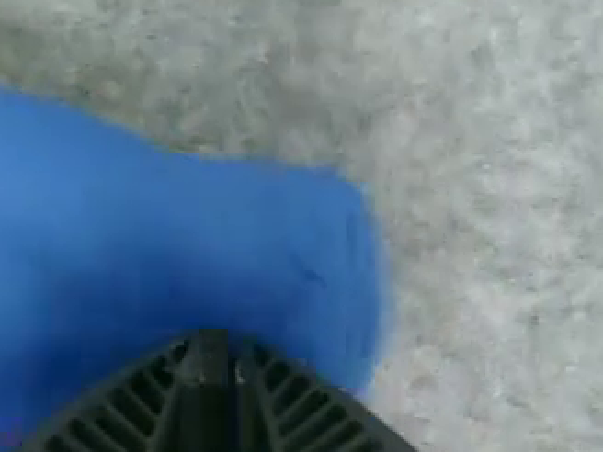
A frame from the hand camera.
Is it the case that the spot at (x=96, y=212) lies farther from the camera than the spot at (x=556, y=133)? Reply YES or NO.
NO
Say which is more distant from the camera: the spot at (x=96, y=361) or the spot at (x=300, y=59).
the spot at (x=300, y=59)
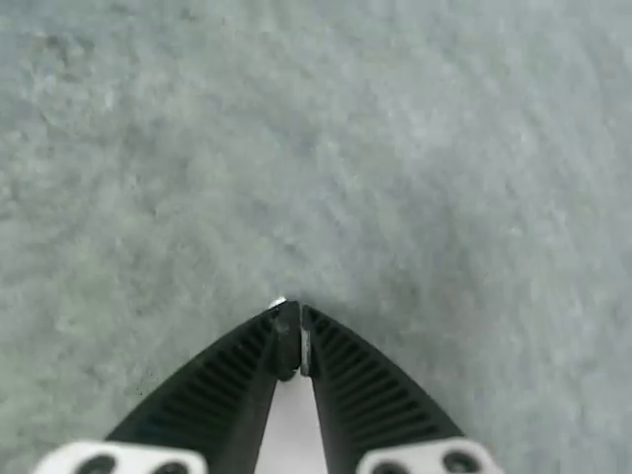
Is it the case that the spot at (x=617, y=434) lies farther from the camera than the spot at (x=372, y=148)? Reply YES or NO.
YES
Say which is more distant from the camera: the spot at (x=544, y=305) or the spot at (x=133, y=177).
the spot at (x=544, y=305)
